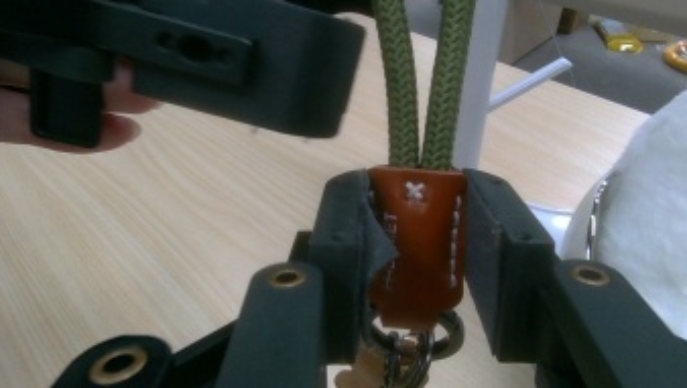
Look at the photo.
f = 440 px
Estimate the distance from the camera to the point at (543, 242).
0.069 m
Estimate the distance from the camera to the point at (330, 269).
0.070 m
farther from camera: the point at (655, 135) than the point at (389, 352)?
Yep
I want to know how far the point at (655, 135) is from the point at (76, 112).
0.202 m
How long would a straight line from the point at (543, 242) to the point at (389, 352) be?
0.042 m
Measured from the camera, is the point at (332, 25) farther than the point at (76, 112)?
Nope
